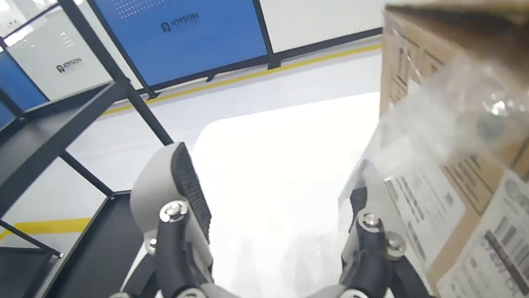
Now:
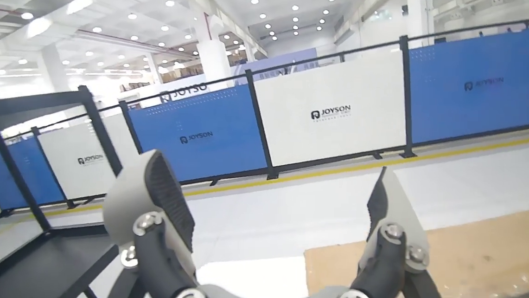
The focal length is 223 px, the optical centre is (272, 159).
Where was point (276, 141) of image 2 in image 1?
[275, 18]
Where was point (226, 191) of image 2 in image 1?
[222, 87]
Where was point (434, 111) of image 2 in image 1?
out of view
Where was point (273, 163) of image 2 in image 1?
[274, 49]
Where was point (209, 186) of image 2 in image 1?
[204, 83]
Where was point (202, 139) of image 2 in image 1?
[188, 25]
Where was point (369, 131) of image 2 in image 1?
out of view
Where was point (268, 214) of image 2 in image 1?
[273, 103]
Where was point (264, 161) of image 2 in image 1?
[264, 47]
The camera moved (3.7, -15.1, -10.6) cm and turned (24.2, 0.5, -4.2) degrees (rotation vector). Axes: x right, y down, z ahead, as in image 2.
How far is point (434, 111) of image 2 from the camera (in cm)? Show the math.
Match in image 1: out of view, so can't triangulate
Depth by eye ≈ 220.3 cm
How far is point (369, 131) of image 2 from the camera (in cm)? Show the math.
Match in image 1: out of view, so can't triangulate
Depth by eye ≈ 235.8 cm
